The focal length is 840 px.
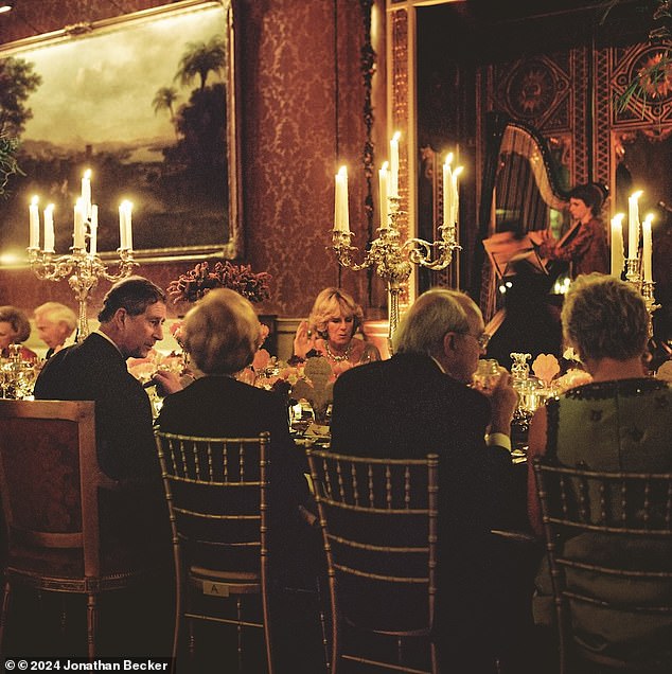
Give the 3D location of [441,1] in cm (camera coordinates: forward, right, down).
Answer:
(534, 67, -213)

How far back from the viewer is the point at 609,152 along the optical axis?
6078 millimetres

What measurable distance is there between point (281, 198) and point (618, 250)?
10.7ft

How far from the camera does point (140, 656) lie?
9.64 feet

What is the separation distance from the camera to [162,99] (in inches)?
255

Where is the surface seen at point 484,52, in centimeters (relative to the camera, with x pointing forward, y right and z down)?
(637, 113, -215)

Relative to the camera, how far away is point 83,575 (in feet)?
8.87

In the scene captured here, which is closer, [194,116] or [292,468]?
[292,468]

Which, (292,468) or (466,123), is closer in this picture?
(292,468)

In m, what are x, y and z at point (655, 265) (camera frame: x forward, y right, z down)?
(5.72, 2.17, -0.49)

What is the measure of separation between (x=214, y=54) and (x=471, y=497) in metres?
4.91

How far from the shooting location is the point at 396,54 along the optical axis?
5457 mm

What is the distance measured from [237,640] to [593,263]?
13.0 ft

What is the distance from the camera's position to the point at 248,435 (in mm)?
2395

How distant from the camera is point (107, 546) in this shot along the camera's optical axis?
107 inches

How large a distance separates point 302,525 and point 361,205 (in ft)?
11.2

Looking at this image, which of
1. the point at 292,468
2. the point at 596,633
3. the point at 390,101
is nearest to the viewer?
the point at 596,633

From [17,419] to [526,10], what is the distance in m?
4.75

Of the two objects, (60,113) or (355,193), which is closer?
(355,193)

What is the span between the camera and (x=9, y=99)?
726cm

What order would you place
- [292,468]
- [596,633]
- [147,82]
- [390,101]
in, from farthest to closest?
[147,82] > [390,101] > [292,468] > [596,633]

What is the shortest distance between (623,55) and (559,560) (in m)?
5.10

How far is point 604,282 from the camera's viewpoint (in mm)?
2068
